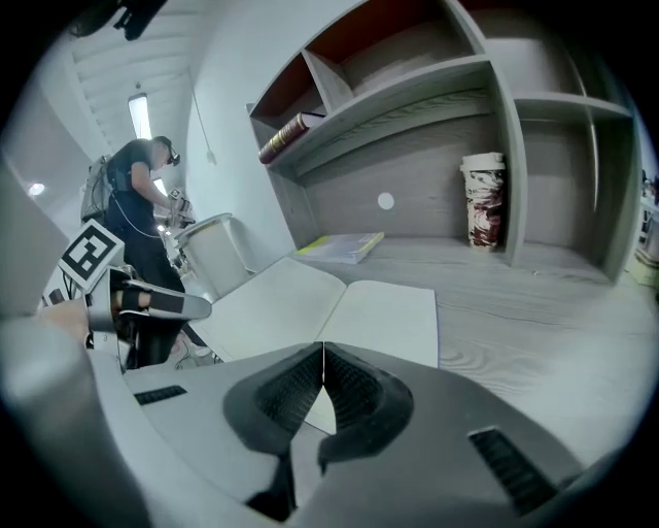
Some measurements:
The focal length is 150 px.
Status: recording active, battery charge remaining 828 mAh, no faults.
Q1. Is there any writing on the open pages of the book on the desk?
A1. No, they look blank.

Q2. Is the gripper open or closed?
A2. The gripper is closed, with the tips of its black fingers touching.

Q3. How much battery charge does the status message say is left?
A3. The status message says 828 mAh is left.

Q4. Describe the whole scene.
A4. A gripper is held over a grey wood-look desk with an open, blank book on it. Behind the book are shelves holding a patterned cup with a pale lid and a dark red book, and another book lies flat on the desk. On the left, a person in dark clothes wearing a backpack stands near a pale bin.

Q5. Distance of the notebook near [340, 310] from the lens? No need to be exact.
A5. 9 in.

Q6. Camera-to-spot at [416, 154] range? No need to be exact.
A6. 11 in.

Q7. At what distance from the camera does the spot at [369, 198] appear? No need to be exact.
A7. 17 in.

